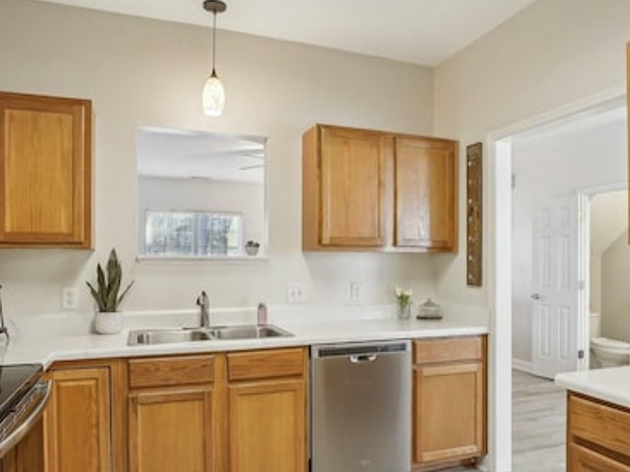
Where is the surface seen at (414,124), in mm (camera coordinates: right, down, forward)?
(743, -814, 3702)

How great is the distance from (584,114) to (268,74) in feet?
6.28

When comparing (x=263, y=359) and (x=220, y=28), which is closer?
(x=263, y=359)

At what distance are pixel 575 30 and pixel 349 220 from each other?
1.57 metres

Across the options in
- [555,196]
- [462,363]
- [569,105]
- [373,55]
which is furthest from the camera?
[555,196]

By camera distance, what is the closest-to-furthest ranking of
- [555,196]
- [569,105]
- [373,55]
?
[569,105] → [373,55] → [555,196]

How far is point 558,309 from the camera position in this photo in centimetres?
510

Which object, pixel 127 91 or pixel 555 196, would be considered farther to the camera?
pixel 555 196

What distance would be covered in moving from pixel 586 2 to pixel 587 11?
0.16ft

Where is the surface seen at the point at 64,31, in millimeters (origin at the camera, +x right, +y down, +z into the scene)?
(-1409, -1149, 2997)

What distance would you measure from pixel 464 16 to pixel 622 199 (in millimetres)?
3661

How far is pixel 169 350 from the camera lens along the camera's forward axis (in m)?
2.45

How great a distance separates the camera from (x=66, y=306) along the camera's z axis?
2882 millimetres

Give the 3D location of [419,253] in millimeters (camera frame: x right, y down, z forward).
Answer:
(752, 127, 3520)

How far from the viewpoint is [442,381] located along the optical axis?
9.60 ft

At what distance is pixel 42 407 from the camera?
179 centimetres

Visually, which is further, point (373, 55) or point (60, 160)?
point (373, 55)

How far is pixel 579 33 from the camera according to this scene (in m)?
2.47

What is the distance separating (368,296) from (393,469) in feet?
3.81

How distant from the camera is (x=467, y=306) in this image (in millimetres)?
3247

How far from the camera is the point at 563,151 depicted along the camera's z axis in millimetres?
5200

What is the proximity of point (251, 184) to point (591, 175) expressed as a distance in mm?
3534

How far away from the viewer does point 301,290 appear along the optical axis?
3339 millimetres
